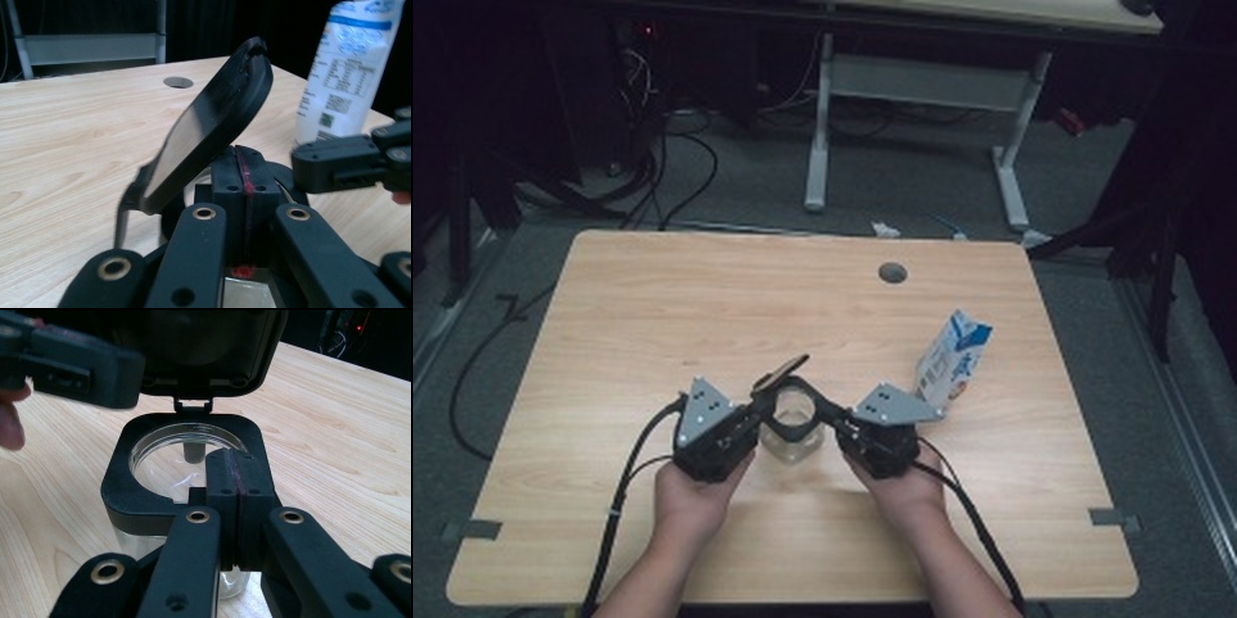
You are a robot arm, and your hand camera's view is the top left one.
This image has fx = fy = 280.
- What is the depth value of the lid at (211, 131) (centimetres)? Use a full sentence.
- In camera coordinates, the lid at (211, 131) has a depth of 8.2 cm.
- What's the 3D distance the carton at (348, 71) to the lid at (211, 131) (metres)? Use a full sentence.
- The distance separating the carton at (348, 71) and the lid at (211, 131) is roughly 0.237 m.
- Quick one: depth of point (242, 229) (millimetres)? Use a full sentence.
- From the lens, point (242, 229) is about 81 mm away.
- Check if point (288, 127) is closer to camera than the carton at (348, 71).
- no
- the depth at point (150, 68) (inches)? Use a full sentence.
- The camera is separated from point (150, 68) by 19.5 in.
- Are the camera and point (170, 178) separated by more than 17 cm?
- no
